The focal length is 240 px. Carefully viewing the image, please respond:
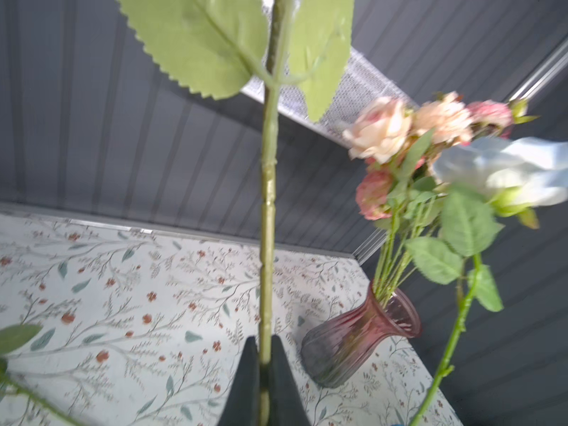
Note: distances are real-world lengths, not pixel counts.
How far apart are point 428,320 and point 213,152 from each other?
77.8 centimetres

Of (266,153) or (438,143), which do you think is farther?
(438,143)

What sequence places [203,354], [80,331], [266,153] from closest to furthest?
[266,153] < [80,331] < [203,354]

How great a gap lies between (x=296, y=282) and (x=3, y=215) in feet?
1.997

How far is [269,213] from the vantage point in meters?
0.067

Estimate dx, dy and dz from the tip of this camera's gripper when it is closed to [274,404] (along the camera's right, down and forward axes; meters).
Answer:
(0.007, -0.004, -0.031)

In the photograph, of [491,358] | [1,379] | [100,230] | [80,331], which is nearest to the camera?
[1,379]

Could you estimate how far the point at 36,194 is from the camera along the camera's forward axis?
0.407m

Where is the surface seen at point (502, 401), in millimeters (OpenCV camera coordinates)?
(524, 426, 629)

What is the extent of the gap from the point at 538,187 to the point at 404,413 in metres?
0.554

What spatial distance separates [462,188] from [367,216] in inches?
6.93

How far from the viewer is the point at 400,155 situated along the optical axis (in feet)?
1.015

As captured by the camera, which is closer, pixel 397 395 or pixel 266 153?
pixel 266 153

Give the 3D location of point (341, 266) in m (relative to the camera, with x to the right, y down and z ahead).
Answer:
(0.190, 0.171, 0.835)

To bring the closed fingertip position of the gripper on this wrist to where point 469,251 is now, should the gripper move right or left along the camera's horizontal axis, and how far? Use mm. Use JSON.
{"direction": "right", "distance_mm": 166}

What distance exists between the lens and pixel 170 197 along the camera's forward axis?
0.518m

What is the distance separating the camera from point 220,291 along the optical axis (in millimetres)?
498

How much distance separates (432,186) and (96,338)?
0.517m

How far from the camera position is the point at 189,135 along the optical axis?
44.5 cm

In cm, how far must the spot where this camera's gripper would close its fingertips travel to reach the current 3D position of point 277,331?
45.3

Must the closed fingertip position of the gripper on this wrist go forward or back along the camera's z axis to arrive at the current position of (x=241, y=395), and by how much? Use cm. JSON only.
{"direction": "back", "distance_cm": 2.9}

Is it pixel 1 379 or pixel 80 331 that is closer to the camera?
pixel 1 379

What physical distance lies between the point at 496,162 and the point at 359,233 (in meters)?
0.717

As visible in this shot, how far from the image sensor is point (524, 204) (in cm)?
21.0

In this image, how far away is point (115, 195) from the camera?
0.468 m

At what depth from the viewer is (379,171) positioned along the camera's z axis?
35.1cm

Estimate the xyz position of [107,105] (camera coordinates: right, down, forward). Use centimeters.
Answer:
(-29.0, -16.4, 36.4)
